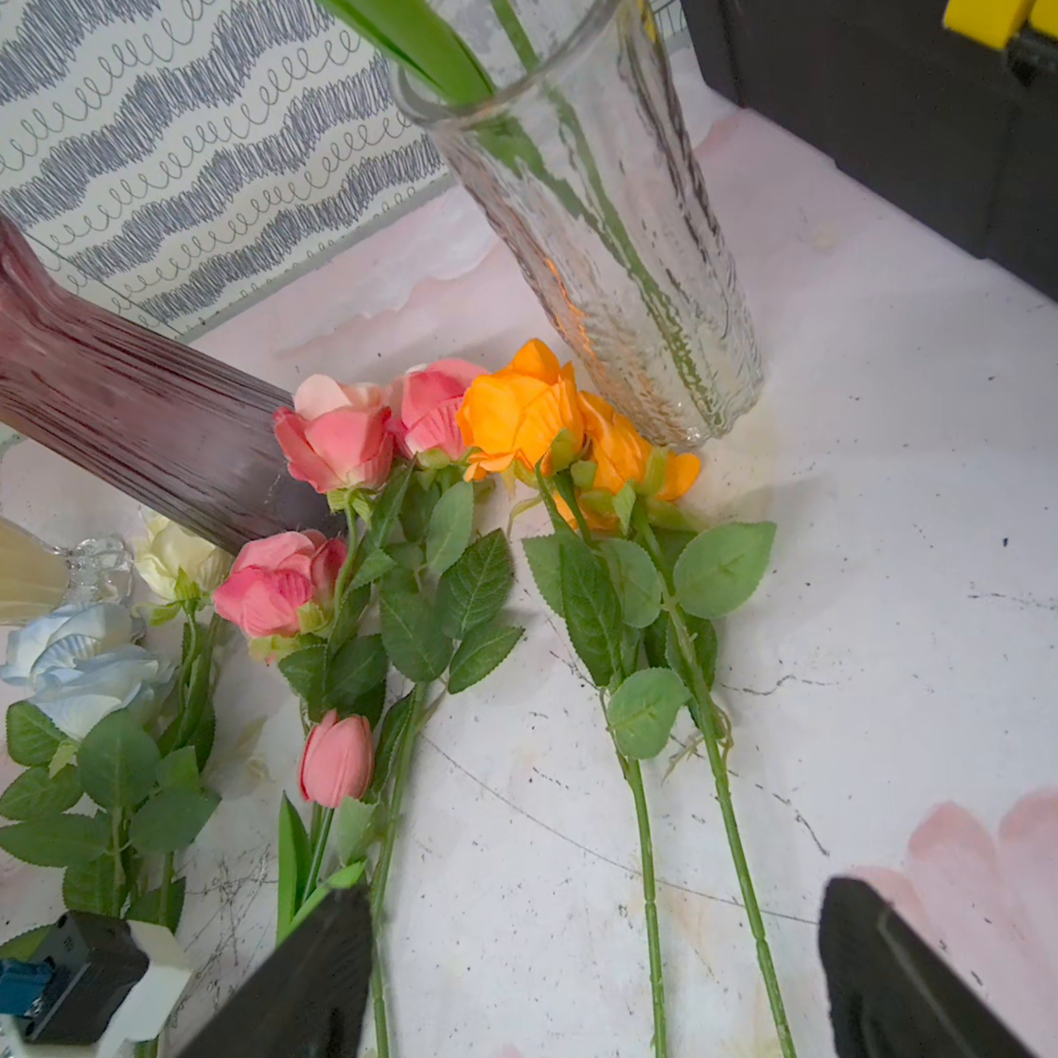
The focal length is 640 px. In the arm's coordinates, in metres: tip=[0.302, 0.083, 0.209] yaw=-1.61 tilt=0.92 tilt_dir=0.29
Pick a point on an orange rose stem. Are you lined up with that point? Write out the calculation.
Orange rose stem: pixel (644, 530)
Where the gripper would land, going straight down: (779, 864)
Offset right in the picture ≈ -0.041 m
Offset up in the picture ≈ 0.130 m
Picture right, in the arm's axes = (cos(yaw), sin(yaw)) = (cos(-1.61), sin(-1.61)) = (-0.039, -0.999)
Picture up, in the arm's axes = (-sin(yaw), cos(yaw)) = (0.999, -0.039)
Move = offset right × picture right + offset up × picture up = -0.041 × (-0.039, -0.999) + 0.130 × (0.999, -0.039) = (0.131, 0.036) m
Target = tip + move = (0.302, 0.083) + (0.131, 0.036) = (0.433, 0.119) m
Distance to move = √(0.131² + 0.036²) = 0.136 m
Lined up (within 0.02 m)? 0.136 ≥ 0.02, so no
